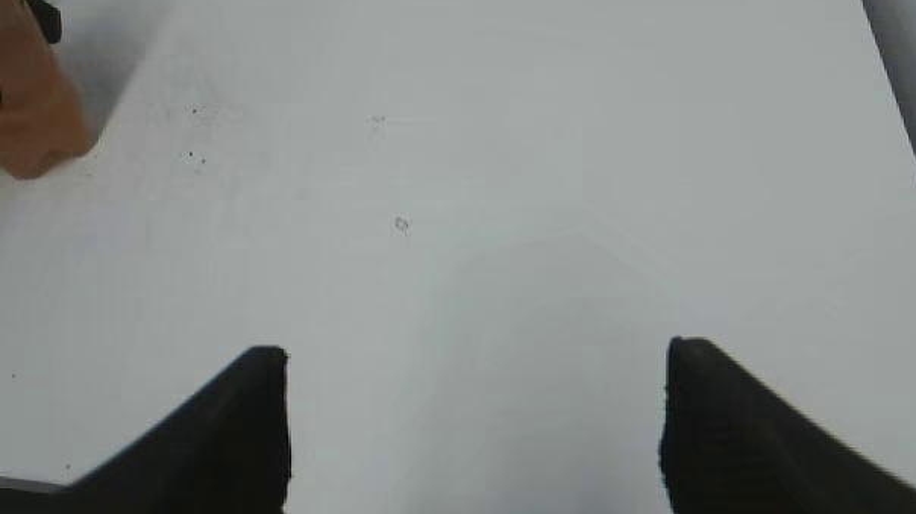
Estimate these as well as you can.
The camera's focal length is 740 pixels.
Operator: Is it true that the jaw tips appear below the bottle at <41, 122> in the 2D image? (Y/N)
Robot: Y
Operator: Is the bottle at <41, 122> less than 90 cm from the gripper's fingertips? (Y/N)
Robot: Y
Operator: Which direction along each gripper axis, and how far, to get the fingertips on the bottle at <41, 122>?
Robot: left 22.1 cm, then down 2.9 cm, then forward 28.4 cm
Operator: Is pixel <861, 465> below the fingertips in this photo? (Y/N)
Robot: Y
